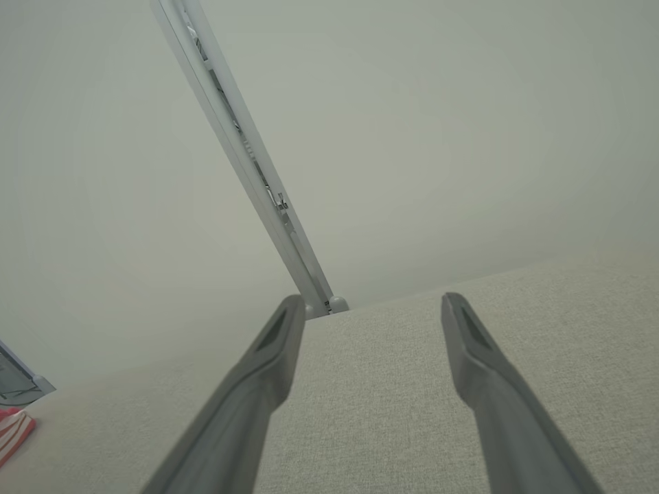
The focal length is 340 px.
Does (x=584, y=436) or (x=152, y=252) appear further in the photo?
(x=152, y=252)

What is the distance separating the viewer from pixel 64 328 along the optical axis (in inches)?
39.15

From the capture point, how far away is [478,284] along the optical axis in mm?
415

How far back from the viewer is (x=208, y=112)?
662mm

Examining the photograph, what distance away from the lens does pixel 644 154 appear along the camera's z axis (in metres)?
0.521

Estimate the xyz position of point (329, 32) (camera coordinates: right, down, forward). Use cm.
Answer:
(0.2, -34.2, 56.9)

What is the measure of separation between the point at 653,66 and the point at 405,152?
15.90 inches

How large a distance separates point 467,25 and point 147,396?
70.7 centimetres

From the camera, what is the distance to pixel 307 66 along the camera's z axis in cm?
59.7

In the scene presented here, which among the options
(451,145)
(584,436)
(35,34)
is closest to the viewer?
(584,436)

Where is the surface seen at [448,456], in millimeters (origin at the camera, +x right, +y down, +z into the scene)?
(83, 148, 219)

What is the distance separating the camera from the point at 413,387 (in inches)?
11.31

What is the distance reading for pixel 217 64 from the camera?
63.1 cm

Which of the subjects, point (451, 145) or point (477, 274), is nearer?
point (451, 145)

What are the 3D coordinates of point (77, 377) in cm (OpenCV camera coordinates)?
(-77.7, 40.6, 108.8)

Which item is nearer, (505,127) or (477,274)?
(505,127)

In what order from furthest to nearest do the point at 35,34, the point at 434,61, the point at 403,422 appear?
1. the point at 35,34
2. the point at 434,61
3. the point at 403,422

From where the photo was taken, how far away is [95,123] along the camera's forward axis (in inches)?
28.02

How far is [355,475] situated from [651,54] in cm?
70.0

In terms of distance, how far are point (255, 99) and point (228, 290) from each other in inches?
16.72

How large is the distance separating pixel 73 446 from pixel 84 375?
2.657ft

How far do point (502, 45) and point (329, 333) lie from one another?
0.509m

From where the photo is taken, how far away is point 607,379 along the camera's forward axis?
223mm
